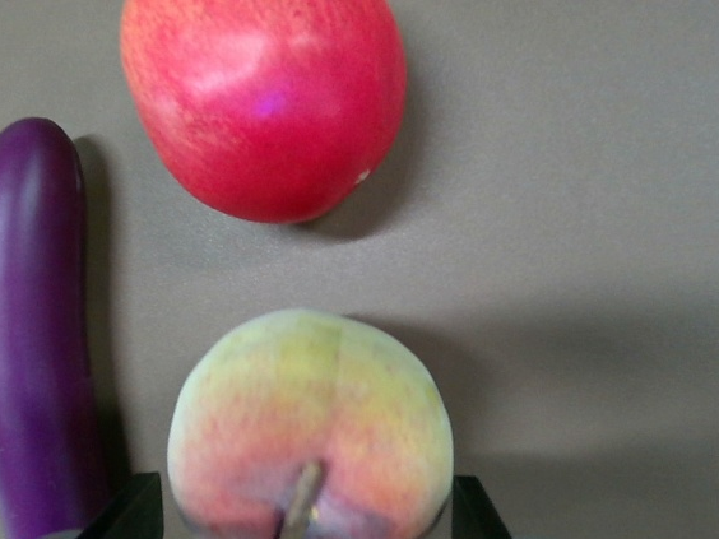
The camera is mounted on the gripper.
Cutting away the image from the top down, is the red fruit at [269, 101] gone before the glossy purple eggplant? yes
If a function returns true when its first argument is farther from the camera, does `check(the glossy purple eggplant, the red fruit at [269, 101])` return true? yes
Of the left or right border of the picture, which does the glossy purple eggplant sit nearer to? left
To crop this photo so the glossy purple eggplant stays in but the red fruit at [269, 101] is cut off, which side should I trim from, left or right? right
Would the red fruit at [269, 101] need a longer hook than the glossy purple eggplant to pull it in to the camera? no
